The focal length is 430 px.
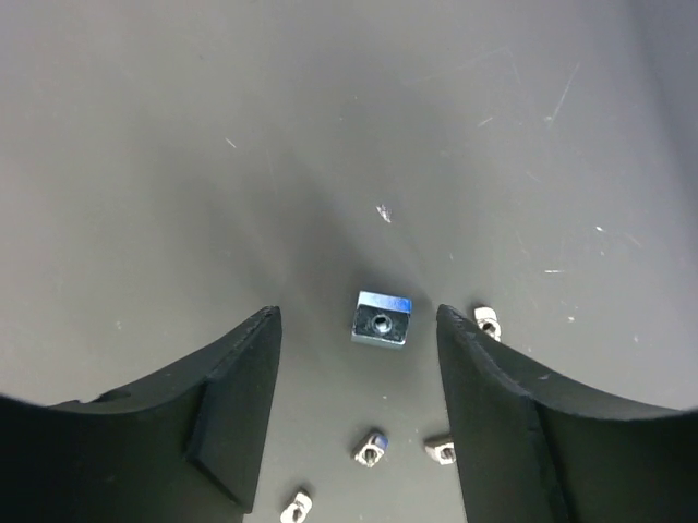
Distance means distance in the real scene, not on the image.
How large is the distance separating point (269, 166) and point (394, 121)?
46mm

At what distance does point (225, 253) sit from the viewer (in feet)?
0.50

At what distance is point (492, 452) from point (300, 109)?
0.12 metres

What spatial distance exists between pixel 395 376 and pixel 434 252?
49mm

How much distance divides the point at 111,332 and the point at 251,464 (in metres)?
0.08

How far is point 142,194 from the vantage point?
150 mm

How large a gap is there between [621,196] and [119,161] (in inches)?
7.02

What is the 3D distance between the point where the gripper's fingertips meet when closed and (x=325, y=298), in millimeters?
15

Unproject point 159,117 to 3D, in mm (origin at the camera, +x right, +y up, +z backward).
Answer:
(-67, 50, -146)

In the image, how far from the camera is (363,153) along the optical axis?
0.15 meters

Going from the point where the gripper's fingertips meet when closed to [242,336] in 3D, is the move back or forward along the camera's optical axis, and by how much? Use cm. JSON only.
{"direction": "back", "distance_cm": 3.6}

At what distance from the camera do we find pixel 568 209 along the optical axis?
5.97 inches

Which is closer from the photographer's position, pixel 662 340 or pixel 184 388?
pixel 184 388

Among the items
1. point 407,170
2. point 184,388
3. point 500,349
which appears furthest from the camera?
point 407,170

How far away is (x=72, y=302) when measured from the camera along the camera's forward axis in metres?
0.16

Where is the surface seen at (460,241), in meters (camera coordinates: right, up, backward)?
(0.038, 0.008, -0.153)

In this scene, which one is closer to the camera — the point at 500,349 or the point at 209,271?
the point at 500,349

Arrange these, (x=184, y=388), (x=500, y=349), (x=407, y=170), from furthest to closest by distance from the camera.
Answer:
1. (x=407, y=170)
2. (x=500, y=349)
3. (x=184, y=388)

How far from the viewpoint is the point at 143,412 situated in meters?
0.06

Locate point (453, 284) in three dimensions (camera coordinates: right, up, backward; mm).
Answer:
(36, -8, -156)

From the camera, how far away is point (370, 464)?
16.5 cm

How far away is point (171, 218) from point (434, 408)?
12.0 centimetres

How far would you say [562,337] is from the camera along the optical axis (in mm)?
159

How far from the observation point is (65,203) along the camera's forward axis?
0.15m

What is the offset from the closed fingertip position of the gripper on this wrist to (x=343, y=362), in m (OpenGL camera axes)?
(-0.005, -0.018, -0.011)

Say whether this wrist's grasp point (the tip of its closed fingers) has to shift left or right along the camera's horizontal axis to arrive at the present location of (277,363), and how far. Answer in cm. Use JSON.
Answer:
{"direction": "left", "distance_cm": 2.7}

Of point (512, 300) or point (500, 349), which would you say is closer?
point (500, 349)
